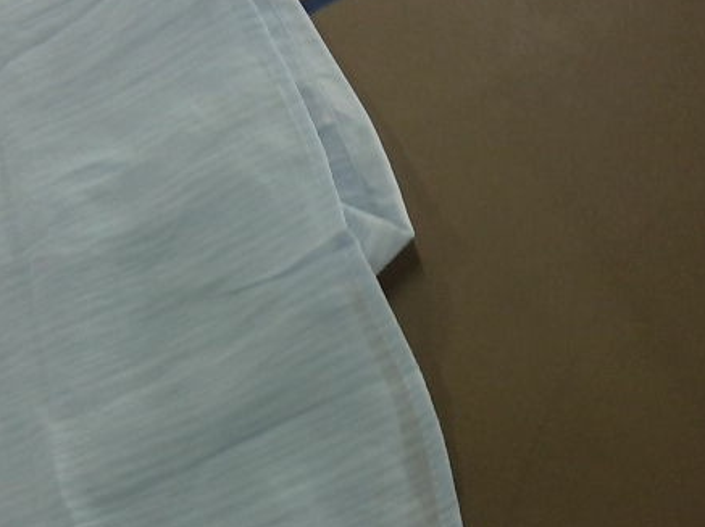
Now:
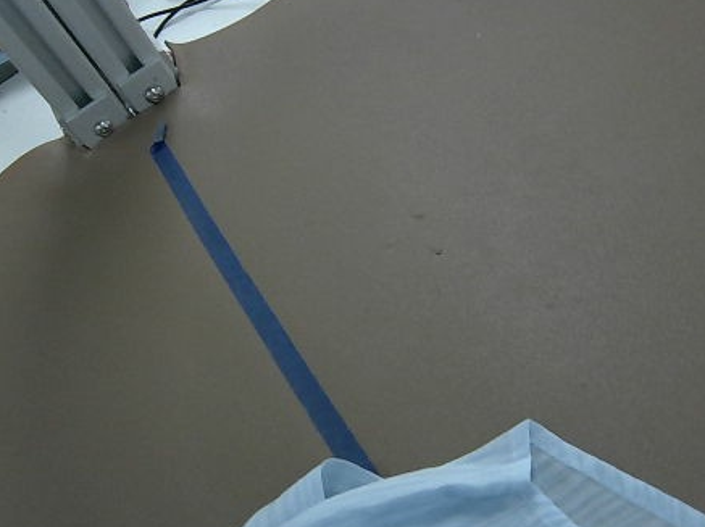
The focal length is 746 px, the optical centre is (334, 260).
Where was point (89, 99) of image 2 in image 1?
out of view
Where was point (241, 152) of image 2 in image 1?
out of view
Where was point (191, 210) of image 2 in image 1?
out of view
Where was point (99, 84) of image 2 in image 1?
out of view
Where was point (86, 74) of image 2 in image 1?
out of view
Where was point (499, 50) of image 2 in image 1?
out of view
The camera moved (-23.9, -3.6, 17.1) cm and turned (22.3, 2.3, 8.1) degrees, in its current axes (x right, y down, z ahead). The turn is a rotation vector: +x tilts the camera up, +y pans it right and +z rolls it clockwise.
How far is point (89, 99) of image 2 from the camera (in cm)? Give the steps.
Match in image 1: out of view, so can't triangulate
Estimated depth: about 39.3 cm
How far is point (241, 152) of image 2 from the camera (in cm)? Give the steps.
Match in image 1: out of view, so can't triangulate
Estimated depth: about 37.6 cm
